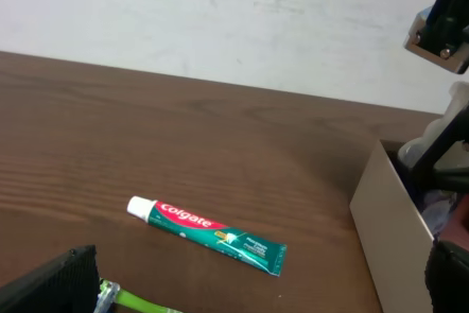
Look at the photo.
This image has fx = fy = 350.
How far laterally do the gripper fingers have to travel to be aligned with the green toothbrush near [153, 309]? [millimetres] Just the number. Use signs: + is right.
-72
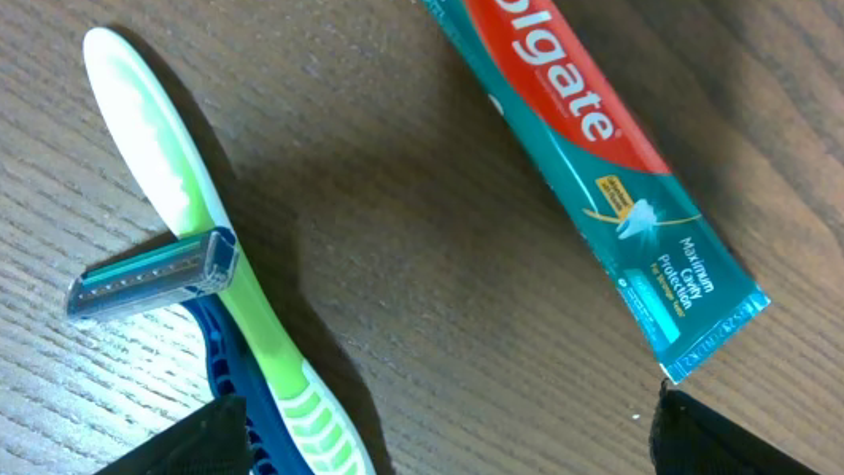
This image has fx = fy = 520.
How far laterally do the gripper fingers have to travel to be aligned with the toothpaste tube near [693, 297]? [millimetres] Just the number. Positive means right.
66
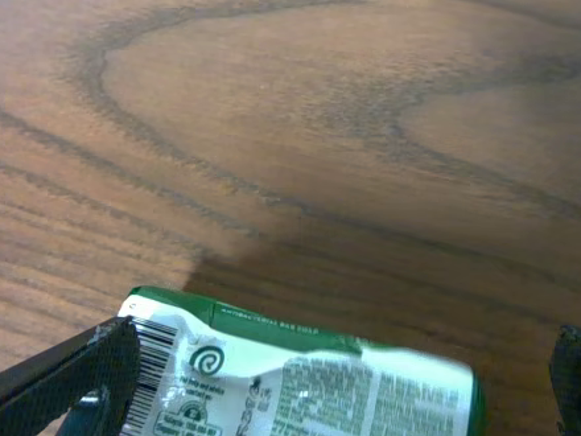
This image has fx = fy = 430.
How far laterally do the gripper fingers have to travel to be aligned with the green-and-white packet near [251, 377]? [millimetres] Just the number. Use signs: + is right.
-19
